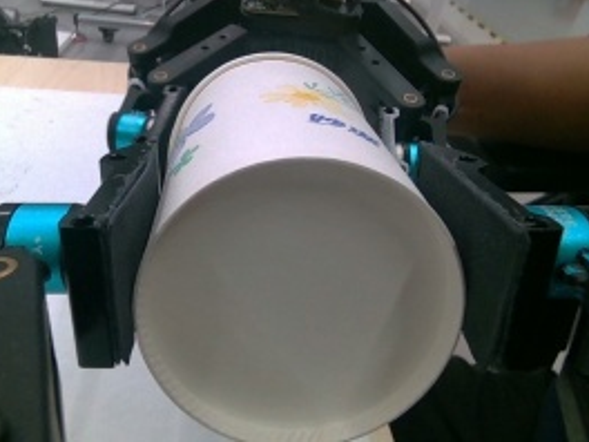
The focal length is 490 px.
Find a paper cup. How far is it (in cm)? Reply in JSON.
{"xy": [300, 284], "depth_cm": 7.8}
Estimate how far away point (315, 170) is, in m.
0.07
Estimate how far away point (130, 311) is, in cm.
8.4
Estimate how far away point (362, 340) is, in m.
0.08
